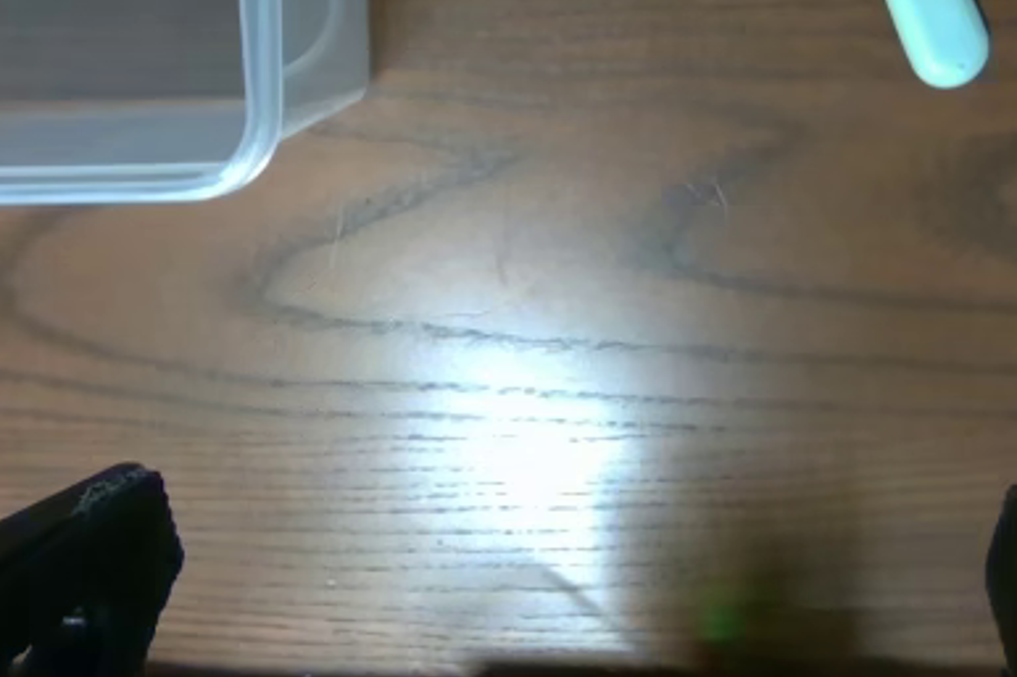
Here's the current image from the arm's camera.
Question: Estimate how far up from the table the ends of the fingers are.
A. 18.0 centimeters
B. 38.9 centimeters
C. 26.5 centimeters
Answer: A

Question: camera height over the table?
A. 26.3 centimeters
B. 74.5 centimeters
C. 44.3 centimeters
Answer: A

